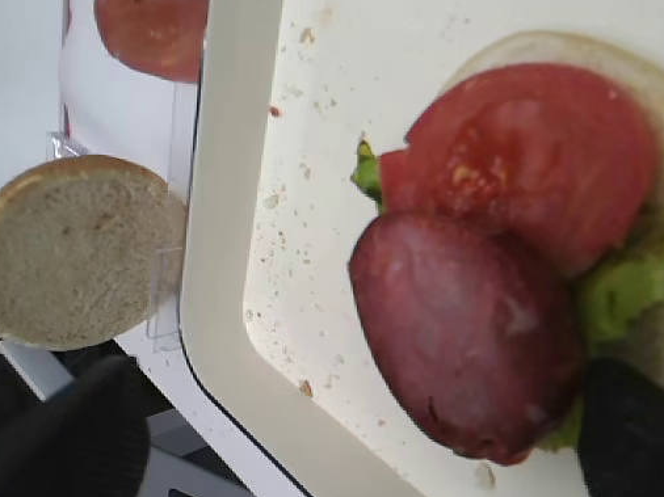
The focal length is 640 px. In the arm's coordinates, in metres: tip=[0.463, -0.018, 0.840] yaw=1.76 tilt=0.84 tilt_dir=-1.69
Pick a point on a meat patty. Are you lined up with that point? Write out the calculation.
Meat patty: pixel (466, 336)
Going straight down, the gripper lands at: (445, 374)
Gap right in the image ≈ 0.006 m
Gap up in the image ≈ 0.010 m
Image right, in the arm's axes = (cos(yaw), sin(yaw)) = (cos(1.76), sin(1.76)) = (-0.188, 0.982)
Image up, in the arm's axes = (-sin(yaw), cos(yaw)) = (-0.982, -0.188)
Move = gap right × image right + gap up × image up = 0.006 × (-0.188, 0.982) + 0.010 × (-0.982, -0.188) = (-0.011, 0.004) m
New position = tip + move = (0.463, -0.018) + (-0.011, 0.004) = (0.452, -0.014) m
Length of the move = √((-0.011)² + 0.004²) = 0.012 m
Lined up (within 0.02 m)? 0.012 < 0.02, so yes
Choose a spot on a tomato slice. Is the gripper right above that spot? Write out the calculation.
Tomato slice: pixel (532, 156)
Going straight down, the gripper lands at: (445, 374)
Gap right in the image ≈ 0.011 m
Gap up in the image ≈ 0.047 m
Image right, in the arm's axes = (cos(yaw), sin(yaw)) = (cos(1.76), sin(1.76)) = (-0.188, 0.982)
Image up, in the arm's axes = (-sin(yaw), cos(yaw)) = (-0.982, -0.188)
Move = gap right × image right + gap up × image up = 0.011 × (-0.188, 0.982) + 0.047 × (-0.982, -0.188) = (-0.048, 0.002) m
New position = tip + move = (0.463, -0.018) + (-0.048, 0.002) = (0.415, -0.016) m
Length of the move = √((-0.048)² + 0.002²) = 0.048 m
Lined up (within 0.02 m)? 0.048 ≥ 0.02, so no
